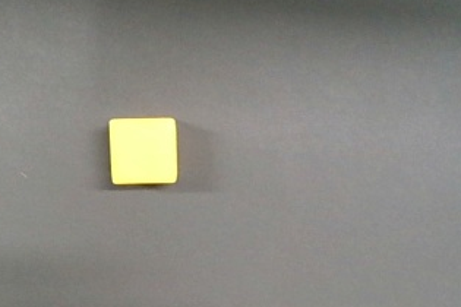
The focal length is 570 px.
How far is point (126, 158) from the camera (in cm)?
43.3
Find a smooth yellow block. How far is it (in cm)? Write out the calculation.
Position in the image: (145, 160)
Opposite edges: (142, 119), (144, 184)
Span in pixels = sqrt((144 - 142)^2 + (184 - 119)^2) = 65 px
Physical span: about 4.9 cm
Depth = focal length * physical span / span in pixels = 570 * 4.9 / 65 = 43.0 cm
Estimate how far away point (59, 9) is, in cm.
46.7
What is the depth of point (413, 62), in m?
0.479
